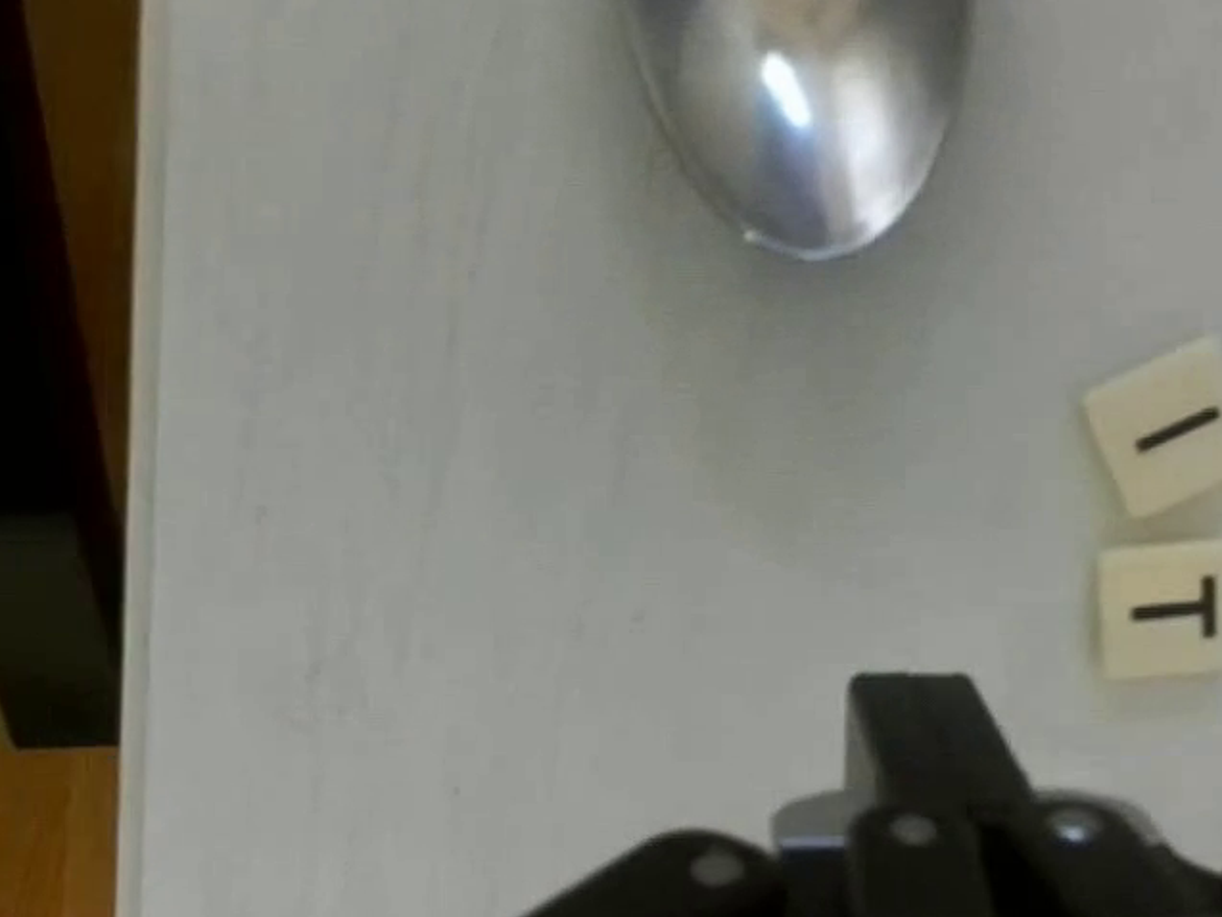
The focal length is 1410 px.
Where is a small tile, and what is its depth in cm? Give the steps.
Pixel: (1167, 411)
Endpoints: (1145, 365), (1203, 492)
Size in pixels = √((1203 - 1145)² + (492 - 365)²) = 140 px
Real size ≈ 1.9 cm
Depth = focal length × real size / size in pixels = 1410 × 1.9 / 140 = 19.1 cm
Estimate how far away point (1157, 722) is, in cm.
19.9
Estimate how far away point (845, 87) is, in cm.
15.3
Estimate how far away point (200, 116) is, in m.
0.181
